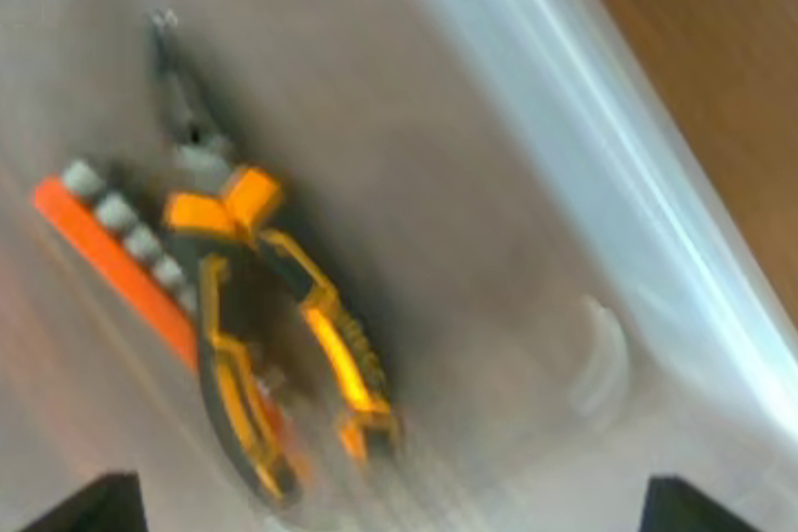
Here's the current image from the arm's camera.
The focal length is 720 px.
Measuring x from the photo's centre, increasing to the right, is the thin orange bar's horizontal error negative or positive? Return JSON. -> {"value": "negative"}
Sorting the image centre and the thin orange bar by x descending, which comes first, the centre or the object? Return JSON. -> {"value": "the centre"}
